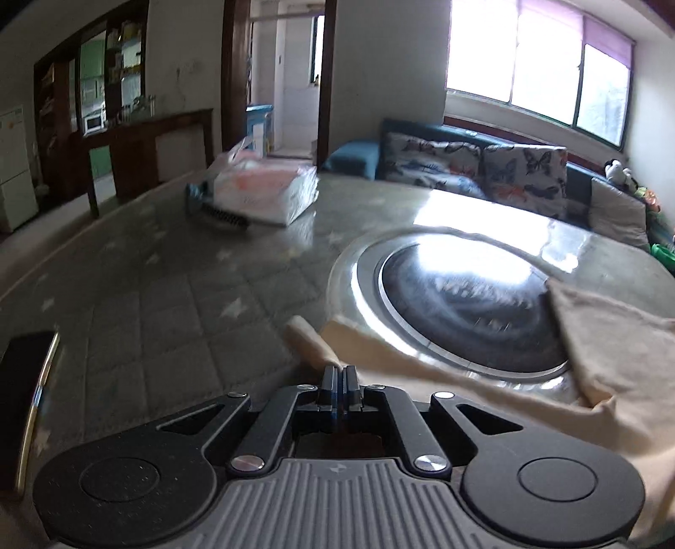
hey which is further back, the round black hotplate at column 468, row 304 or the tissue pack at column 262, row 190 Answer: The tissue pack is the farther one.
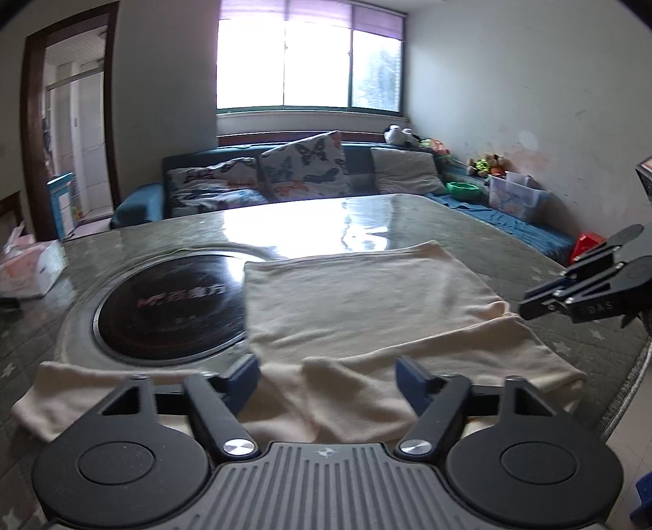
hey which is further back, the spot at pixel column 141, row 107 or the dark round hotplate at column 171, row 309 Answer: The spot at pixel column 141, row 107 is the farther one.
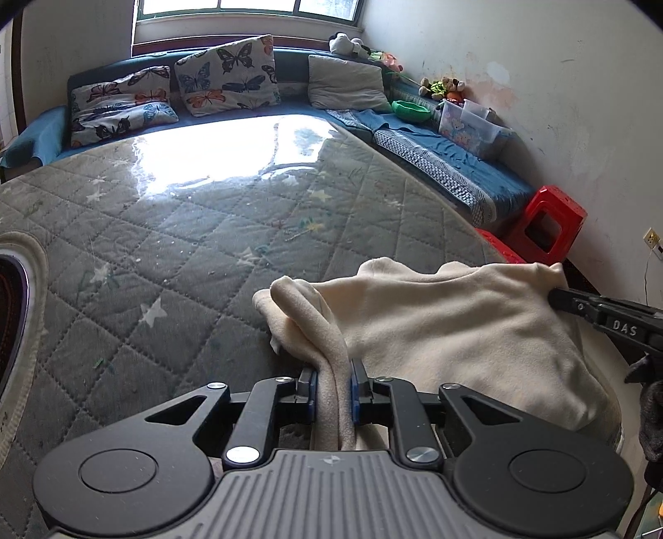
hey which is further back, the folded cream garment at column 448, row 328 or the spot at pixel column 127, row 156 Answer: The spot at pixel column 127, row 156 is the farther one.
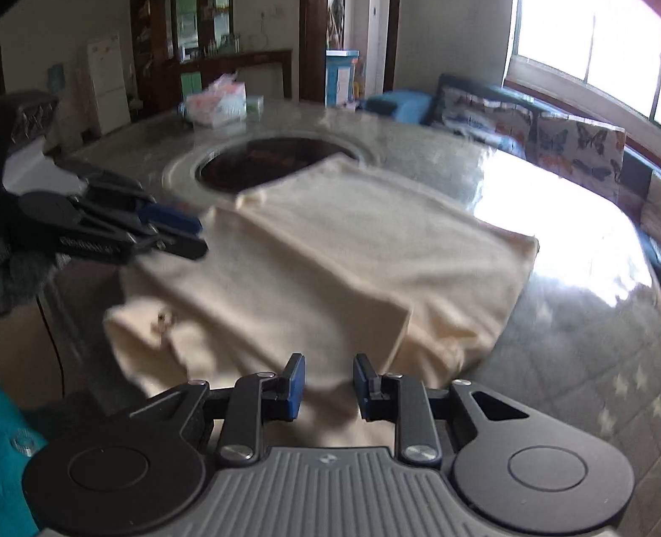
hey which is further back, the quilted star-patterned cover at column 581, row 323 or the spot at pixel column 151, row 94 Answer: The spot at pixel column 151, row 94 is the farther one.
